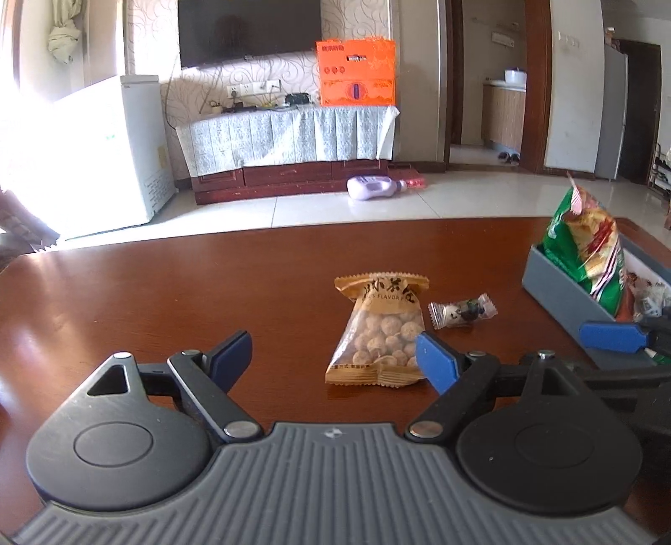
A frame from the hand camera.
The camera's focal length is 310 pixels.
what depth is pixel (400, 133) at
(Unit: centimetres) Estimated at 204 centimeters.
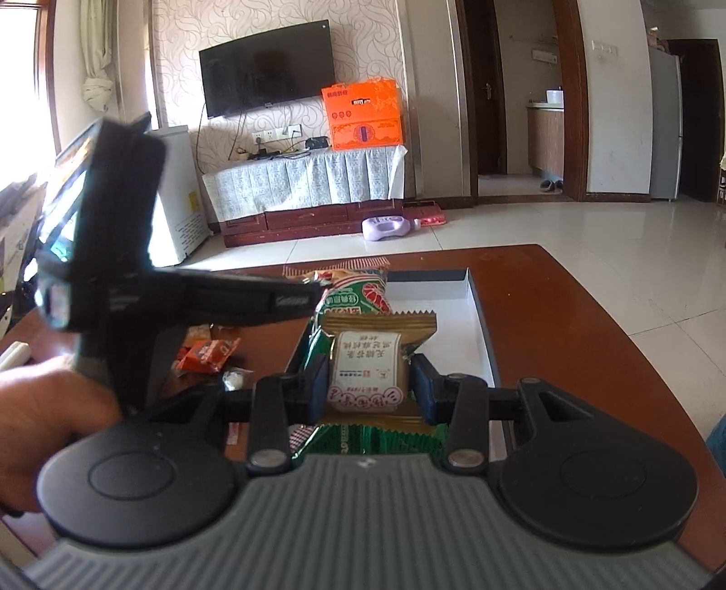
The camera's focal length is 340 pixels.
what depth is pixel (516, 113) at
(Unit: centimetres) Estimated at 315 centimeters.
